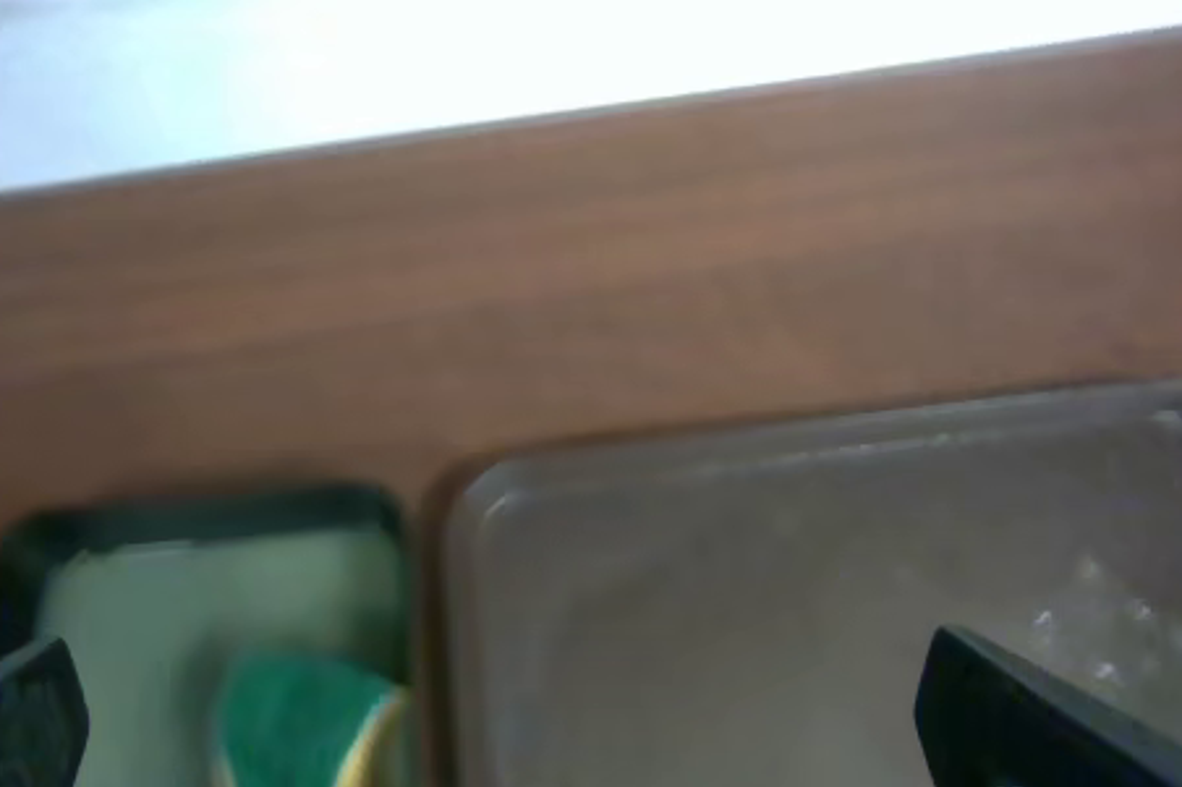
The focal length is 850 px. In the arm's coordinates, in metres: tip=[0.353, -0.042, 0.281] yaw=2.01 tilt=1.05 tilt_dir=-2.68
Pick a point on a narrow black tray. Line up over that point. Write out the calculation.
Narrow black tray: pixel (139, 602)
Where the gripper would land: below the image
Error right in the image ≈ -0.184 m
Error up in the image ≈ 0.107 m
Image right, in the arm's axes = (cos(yaw), sin(yaw)) = (cos(2.01), sin(2.01)) = (-0.425, 0.905)
Image up, in the arm's axes = (-sin(yaw), cos(yaw)) = (-0.905, -0.425)
Move = error right × image right + error up × image up = -0.184 × (-0.425, 0.905) + 0.107 × (-0.905, -0.425) = (-0.019, -0.212) m
Goal = tip + move = (0.353, -0.042) + (-0.019, -0.212) = (0.334, -0.254) m
Length of the move = √((-0.019)² + (-0.212)²) = 0.213 m
Lined up already (within 0.02 m)? 0.213 ≥ 0.02, so no
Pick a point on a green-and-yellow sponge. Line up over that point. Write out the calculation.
Green-and-yellow sponge: pixel (296, 733)
Where the gripper would land: below the image
Error right in the image ≈ -0.093 m
Error up in the image ≈ 0.045 m
Image right, in the arm's axes = (cos(yaw), sin(yaw)) = (cos(2.01), sin(2.01)) = (-0.425, 0.905)
Image up, in the arm's axes = (-sin(yaw), cos(yaw)) = (-0.905, -0.425)
Move = error right × image right + error up × image up = -0.093 × (-0.425, 0.905) + 0.045 × (-0.905, -0.425) = (-0.001, -0.103) m
Goal = tip + move = (0.353, -0.042) + (-0.001, -0.103) = (0.352, -0.145) m
Length of the move = √((-0.001)² + (-0.103)²) = 0.103 m
Lined up already (within 0.02 m)? 0.103 ≥ 0.02, so no
